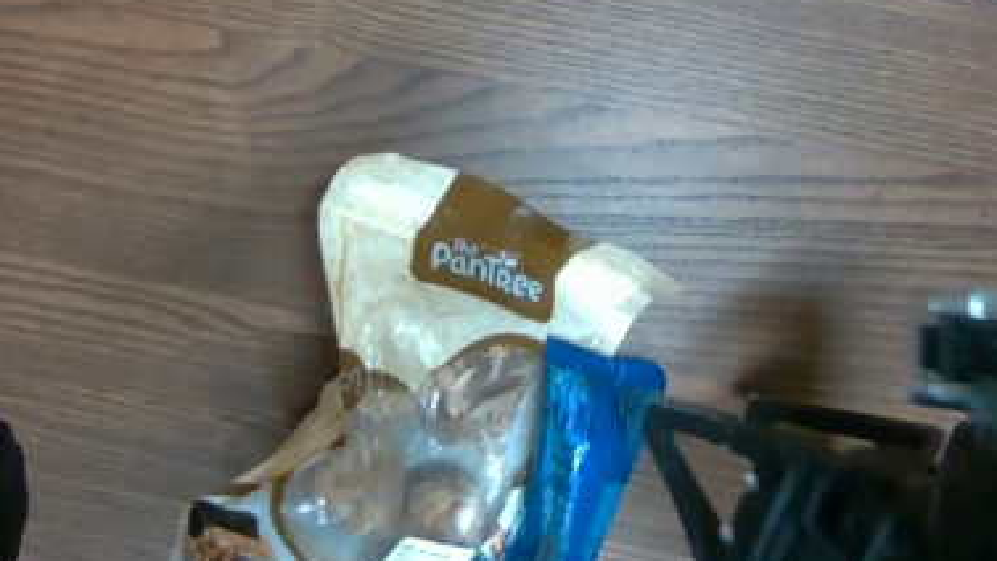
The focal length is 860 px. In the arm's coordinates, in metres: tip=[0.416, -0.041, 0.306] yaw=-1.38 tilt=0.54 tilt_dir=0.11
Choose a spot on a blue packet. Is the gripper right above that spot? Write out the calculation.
Blue packet: pixel (601, 390)
Spot straight below the gripper: (431, 302)
Error right in the picture ≈ 0.075 m
Error up in the picture ≈ -0.038 m
Picture right, in the arm's axes = (cos(yaw), sin(yaw)) = (cos(-1.38), sin(-1.38)) = (0.190, -0.982)
Picture up, in the arm's axes = (-sin(yaw), cos(yaw)) = (0.982, 0.190)
Move = error right · picture right + error up · picture up = 0.075 · (0.190, -0.982) + (-0.038) · (0.982, 0.190) = (-0.023, -0.081) m
Goal = tip + move = (0.416, -0.041) + (-0.023, -0.081) = (0.393, -0.122) m
Distance to move = √((-0.023)² + (-0.081)²) = 0.084 m
Lined up (within 0.02 m)? 0.084 ≥ 0.02, so no
